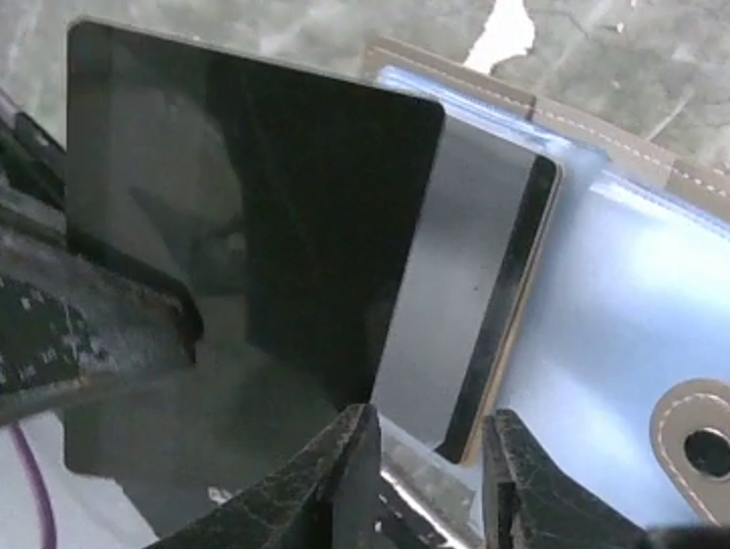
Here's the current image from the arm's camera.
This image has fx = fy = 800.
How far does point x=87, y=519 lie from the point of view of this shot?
Depth: 402 mm.
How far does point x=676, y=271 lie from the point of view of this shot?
Depth: 154 mm.
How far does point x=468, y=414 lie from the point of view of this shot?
Depth: 202 mm.
